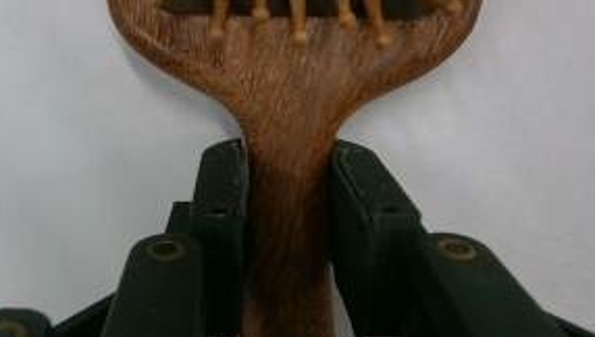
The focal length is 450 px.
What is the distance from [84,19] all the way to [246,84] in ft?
0.173

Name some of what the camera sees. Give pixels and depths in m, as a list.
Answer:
- handle (290, 213): 0.087 m

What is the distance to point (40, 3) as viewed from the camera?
104 millimetres

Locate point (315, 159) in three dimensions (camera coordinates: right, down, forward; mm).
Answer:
(3, -2, 88)

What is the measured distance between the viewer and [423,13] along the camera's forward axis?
87 millimetres

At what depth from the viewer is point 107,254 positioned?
110 millimetres

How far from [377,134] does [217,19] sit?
5.1 centimetres

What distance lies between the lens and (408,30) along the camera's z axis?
0.284ft

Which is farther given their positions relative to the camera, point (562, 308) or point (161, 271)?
point (562, 308)

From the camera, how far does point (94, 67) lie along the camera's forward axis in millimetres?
107

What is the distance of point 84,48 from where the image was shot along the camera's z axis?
0.349 feet

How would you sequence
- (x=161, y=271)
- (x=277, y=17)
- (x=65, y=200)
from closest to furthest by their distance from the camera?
(x=161, y=271) → (x=277, y=17) → (x=65, y=200)

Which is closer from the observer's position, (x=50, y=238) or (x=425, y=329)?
(x=425, y=329)

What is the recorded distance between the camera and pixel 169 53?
0.273 feet

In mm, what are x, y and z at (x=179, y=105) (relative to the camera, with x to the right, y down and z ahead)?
(-29, -16, 110)

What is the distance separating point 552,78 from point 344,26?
0.216 ft

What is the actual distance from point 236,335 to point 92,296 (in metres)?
0.055

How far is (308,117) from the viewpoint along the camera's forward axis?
0.283 ft
